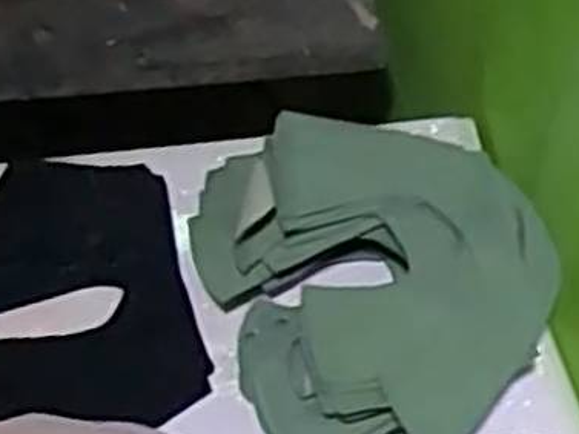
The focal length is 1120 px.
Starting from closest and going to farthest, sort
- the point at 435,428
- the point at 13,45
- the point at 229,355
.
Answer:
the point at 435,428, the point at 229,355, the point at 13,45

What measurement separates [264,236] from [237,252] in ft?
0.057

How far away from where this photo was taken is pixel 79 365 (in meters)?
0.628

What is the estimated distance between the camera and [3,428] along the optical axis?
1.841 ft

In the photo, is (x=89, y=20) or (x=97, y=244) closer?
(x=97, y=244)

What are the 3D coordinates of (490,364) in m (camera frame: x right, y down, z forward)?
(0.104, 0.076, 0.579)

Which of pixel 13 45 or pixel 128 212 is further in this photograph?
pixel 13 45

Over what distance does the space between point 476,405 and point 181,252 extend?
0.639 ft

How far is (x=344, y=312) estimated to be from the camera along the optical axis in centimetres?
58.2

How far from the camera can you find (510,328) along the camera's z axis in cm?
58.2

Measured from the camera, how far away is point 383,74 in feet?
2.621

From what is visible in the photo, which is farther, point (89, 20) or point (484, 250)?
point (89, 20)

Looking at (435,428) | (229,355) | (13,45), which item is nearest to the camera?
(435,428)

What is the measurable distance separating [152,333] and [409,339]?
155 mm

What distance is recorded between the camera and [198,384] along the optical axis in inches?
24.70

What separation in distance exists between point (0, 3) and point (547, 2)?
1.318 ft

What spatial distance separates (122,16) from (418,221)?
297 millimetres

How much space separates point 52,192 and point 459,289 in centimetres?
25.0

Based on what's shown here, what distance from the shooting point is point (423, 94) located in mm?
858

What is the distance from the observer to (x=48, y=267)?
65.9 centimetres

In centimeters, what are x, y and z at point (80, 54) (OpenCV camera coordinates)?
(-14.4, -11.2, 76.8)

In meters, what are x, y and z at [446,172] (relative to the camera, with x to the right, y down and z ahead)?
(0.089, -0.025, 0.631)

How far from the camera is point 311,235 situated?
24.59 inches
